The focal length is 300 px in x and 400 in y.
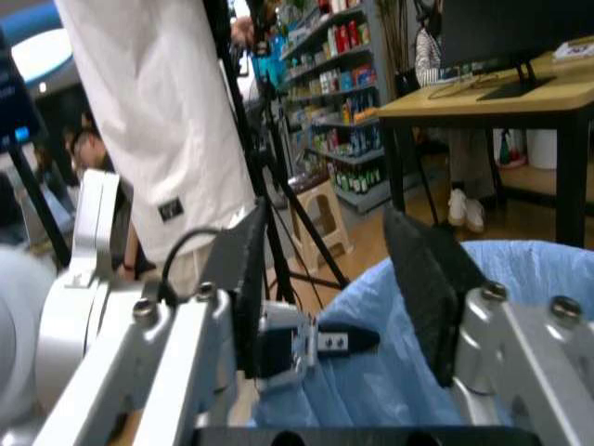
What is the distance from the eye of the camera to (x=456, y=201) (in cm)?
181.0

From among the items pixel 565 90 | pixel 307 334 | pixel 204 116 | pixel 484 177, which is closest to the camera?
pixel 307 334

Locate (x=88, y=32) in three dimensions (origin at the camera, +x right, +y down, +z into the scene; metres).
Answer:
(-0.381, -0.266, 0.550)

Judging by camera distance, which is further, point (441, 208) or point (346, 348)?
point (441, 208)

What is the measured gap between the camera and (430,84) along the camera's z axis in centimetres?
173.1

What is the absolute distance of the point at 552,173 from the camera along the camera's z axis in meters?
2.115

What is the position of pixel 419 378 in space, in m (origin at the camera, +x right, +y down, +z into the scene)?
(0.107, 0.099, 0.257)

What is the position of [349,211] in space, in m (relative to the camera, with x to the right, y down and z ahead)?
(0.516, -0.092, 2.843)

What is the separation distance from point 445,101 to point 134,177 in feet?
4.004

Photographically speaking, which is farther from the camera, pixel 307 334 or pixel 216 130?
pixel 216 130

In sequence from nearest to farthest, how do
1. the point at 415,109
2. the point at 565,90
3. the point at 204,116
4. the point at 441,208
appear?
the point at 204,116
the point at 565,90
the point at 415,109
the point at 441,208

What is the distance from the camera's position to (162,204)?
24.51 inches

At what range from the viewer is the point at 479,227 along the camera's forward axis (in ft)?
5.945

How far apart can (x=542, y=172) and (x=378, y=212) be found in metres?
1.190

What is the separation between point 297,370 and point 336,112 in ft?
9.972

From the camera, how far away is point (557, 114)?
0.844 metres

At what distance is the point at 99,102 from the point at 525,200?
227.1 centimetres

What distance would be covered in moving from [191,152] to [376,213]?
2.185 meters

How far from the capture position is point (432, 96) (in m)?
1.460

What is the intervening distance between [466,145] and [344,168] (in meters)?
1.379

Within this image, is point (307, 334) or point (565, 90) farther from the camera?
point (565, 90)

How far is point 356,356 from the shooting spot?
26.2 centimetres

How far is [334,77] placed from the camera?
280.8 cm
